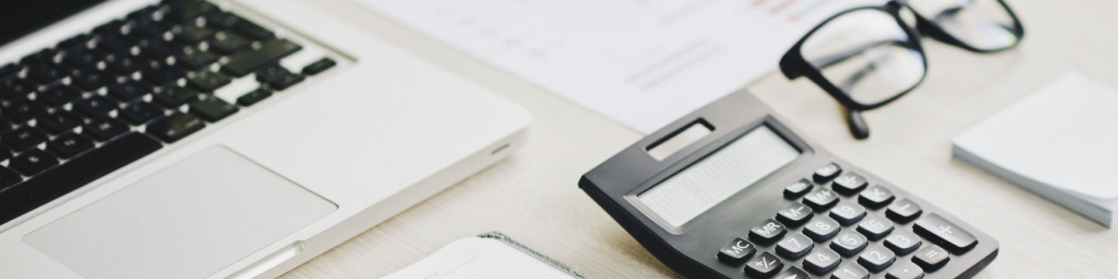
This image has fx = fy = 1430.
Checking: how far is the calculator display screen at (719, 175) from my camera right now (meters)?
0.601
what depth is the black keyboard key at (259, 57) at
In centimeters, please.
66.3
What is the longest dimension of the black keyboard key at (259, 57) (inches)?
1.4
